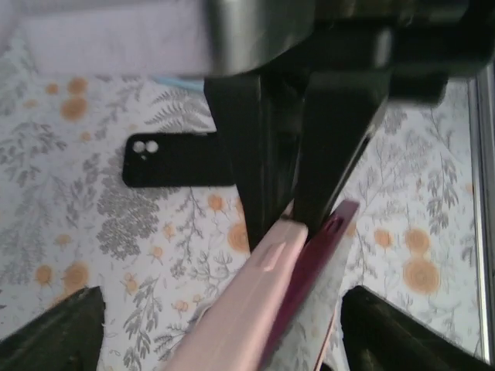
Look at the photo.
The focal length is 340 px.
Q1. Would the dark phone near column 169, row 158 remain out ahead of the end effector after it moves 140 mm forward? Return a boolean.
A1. True

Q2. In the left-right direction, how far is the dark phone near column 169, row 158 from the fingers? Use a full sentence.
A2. With respect to the gripper tips, the lateral displacement of the dark phone near column 169, row 158 is 67 mm left.

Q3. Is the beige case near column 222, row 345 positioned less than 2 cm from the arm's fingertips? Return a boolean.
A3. False

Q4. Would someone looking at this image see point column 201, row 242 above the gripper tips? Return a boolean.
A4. True.

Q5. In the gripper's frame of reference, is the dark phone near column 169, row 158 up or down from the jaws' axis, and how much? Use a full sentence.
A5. The up/down move of the end effector in its own frame that lines it up with the dark phone near column 169, row 158 is 84 mm down.

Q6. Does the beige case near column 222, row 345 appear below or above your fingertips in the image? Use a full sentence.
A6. The beige case near column 222, row 345 appears below the fingertips in the image.

